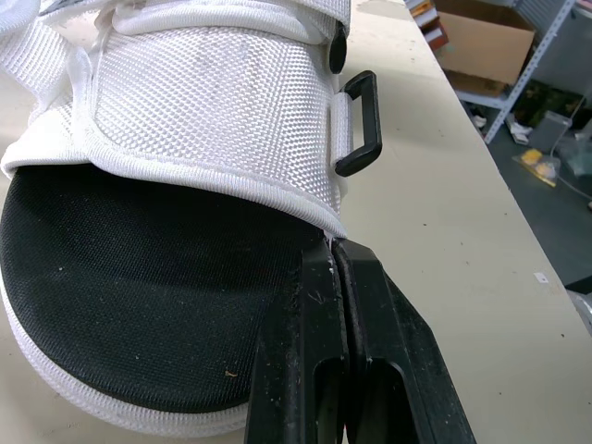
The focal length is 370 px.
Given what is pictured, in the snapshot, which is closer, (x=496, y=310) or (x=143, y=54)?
(x=143, y=54)

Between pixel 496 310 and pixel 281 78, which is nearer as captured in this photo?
pixel 281 78

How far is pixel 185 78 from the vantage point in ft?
0.316

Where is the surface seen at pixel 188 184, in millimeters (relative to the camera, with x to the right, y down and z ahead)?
(-25, -8, 81)

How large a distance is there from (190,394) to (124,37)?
0.327 feet

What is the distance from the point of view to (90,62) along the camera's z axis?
104 millimetres

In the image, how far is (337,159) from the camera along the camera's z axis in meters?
0.104

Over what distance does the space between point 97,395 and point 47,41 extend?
9.7cm

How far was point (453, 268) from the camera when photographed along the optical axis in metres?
0.152

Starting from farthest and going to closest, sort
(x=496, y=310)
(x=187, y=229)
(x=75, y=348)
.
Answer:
(x=496, y=310) > (x=187, y=229) > (x=75, y=348)

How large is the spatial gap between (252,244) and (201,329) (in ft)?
0.093

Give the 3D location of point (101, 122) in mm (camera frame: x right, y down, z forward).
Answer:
(-50, -25, 90)

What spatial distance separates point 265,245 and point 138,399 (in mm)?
49

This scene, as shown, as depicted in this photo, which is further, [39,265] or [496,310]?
[496,310]

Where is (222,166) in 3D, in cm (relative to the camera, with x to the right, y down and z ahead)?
(-1.7, -1.2, 8.2)

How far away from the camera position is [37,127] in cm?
10.0

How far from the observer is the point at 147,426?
7.7 centimetres

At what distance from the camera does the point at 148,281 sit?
9.5 centimetres

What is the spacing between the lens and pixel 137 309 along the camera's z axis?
9.0 centimetres

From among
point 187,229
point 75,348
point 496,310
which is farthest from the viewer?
point 496,310

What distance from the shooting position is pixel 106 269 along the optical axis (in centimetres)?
9.6

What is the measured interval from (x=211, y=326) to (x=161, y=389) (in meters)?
0.018

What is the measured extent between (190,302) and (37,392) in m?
0.040
